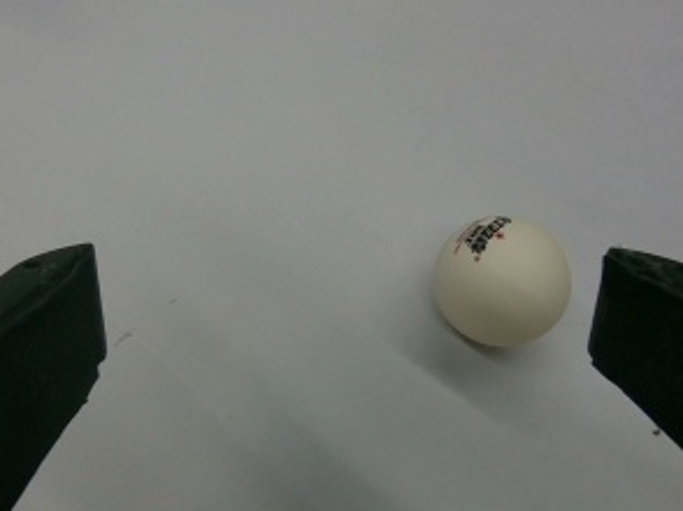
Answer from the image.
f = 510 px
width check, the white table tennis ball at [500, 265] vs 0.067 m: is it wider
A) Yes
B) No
B
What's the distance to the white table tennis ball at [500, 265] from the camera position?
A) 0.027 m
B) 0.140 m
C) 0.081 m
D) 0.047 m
B
